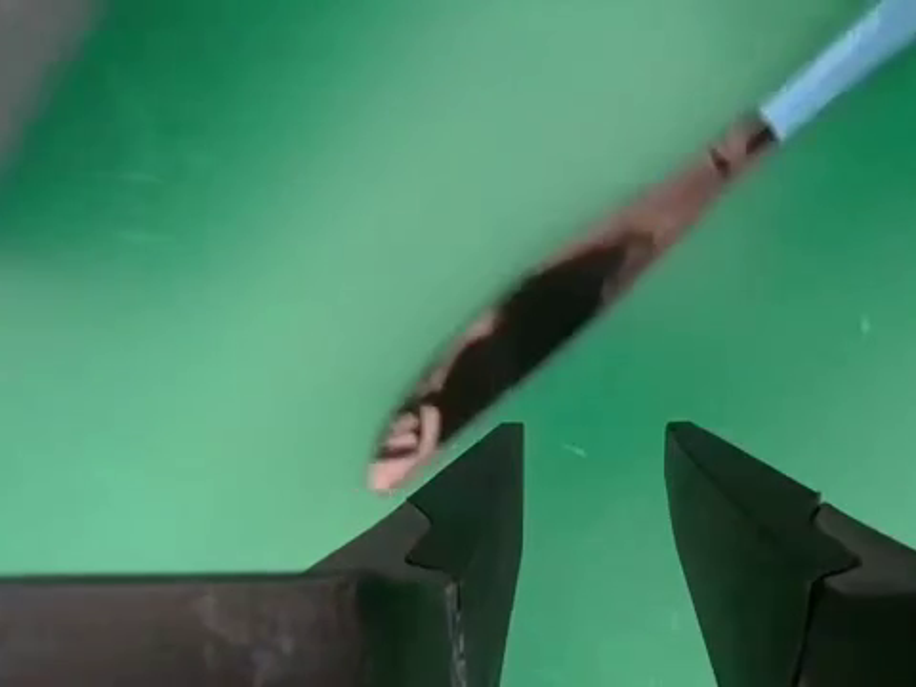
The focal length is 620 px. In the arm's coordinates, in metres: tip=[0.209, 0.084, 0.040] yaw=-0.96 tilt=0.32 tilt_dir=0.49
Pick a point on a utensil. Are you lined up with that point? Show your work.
Utensil: at (562, 315)
Where the gripper would land: (582, 423)
Offset right in the image ≈ -0.005 m
Offset up in the image ≈ 0.026 m
Image right, in the arm's axes = (cos(yaw), sin(yaw)) = (cos(-0.96), sin(-0.96)) = (0.574, -0.819)
Image up, in the arm's axes = (-sin(yaw), cos(yaw)) = (0.819, 0.574)
Move = offset right × image right + offset up × image up = -0.005 × (0.574, -0.819) + 0.026 × (0.819, 0.574) = (0.018, 0.019) m
Goal = tip + move = (0.209, 0.084) + (0.018, 0.019) = (0.227, 0.103) m
Length of the move = √(0.018² + 0.019²) = 0.026 m
Lined up (within 0.02 m)? 0.026 ≥ 0.02, so no
